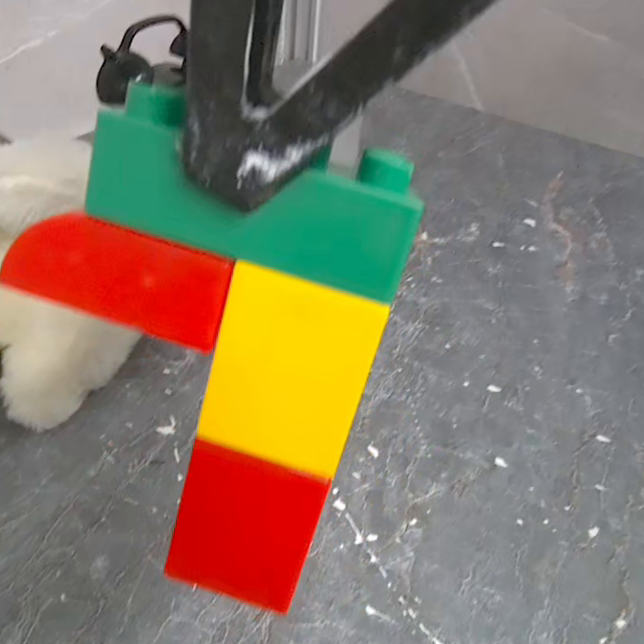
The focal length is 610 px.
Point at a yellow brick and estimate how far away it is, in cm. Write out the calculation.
Pixel: (302, 334)
Opposite edges: (259, 457), (314, 282)
Size in pixels = √((314 − 259)² + (457 − 282)²) = 183 px
Actual size ≈ 3.8 cm
Distance from the camera = focal length × actual size ÷ size in pixels = 610 × 3.8 ÷ 183 = 12.7 cm
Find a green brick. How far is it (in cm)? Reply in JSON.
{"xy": [332, 232], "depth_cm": 11.8}
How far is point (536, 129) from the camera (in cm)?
61.1
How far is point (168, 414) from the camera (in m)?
0.32
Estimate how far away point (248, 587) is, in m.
0.15
